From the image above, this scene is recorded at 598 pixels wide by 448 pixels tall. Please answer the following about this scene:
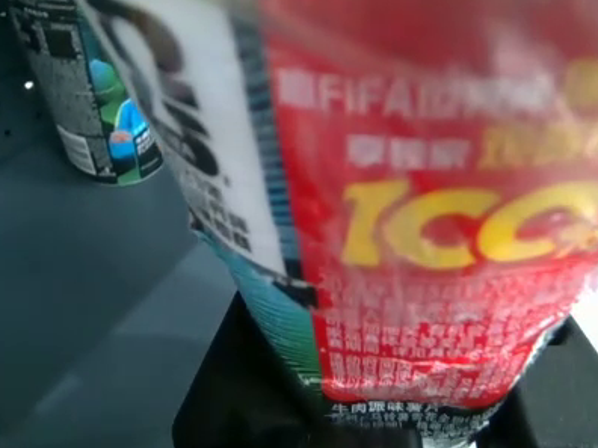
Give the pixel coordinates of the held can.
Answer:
(465, 213)

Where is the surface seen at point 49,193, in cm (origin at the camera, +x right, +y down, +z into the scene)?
(-16.2, -2.0, 33.6)

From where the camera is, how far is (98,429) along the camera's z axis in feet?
0.788

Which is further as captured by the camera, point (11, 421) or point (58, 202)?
point (58, 202)

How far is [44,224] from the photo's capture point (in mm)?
318

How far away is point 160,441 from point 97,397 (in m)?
0.039

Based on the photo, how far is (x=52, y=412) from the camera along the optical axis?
24.3 centimetres

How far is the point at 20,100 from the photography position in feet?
1.121

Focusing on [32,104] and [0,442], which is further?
[32,104]

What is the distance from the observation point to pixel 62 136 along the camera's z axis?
0.326 metres

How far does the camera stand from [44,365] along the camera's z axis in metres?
0.258

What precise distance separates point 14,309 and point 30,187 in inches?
3.74

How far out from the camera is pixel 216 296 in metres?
0.302

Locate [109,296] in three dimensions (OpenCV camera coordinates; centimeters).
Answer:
(-10.7, 4.1, 29.0)

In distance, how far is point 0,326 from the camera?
26.9 centimetres

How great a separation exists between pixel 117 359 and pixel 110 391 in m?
0.018

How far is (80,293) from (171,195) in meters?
0.092
